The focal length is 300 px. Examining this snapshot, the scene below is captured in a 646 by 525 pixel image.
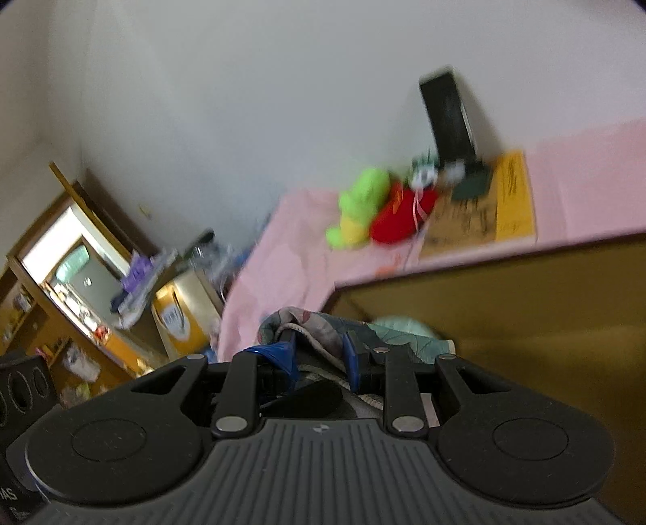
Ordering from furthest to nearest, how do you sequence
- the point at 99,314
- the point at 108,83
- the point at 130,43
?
the point at 99,314
the point at 108,83
the point at 130,43

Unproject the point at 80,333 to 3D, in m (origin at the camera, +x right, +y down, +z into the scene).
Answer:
(-1.792, 0.512, 1.651)

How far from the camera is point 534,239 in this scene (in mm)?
297

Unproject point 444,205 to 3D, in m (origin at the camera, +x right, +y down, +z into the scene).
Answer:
(0.206, -0.101, 0.477)

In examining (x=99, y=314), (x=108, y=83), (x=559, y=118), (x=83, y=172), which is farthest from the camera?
(x=99, y=314)

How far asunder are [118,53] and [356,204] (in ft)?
3.08

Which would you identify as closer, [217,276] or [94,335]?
[217,276]

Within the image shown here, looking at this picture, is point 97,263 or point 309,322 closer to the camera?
point 309,322

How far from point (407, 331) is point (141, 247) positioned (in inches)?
79.47

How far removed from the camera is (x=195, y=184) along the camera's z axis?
985 millimetres

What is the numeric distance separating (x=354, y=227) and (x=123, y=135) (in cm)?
106.9

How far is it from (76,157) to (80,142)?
0.24 metres

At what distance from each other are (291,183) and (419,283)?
606 mm

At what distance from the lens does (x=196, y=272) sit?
0.74 meters

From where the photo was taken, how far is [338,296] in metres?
0.31

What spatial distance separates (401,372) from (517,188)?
0.42m

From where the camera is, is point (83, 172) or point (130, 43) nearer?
point (130, 43)

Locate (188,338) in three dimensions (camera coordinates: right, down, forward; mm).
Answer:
(-347, 190, 706)

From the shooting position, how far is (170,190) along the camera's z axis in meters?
1.09

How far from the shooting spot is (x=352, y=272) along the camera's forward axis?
539 millimetres

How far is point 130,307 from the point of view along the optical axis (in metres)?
0.90

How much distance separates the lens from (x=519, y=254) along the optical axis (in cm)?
18.6

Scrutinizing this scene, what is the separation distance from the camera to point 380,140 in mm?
574
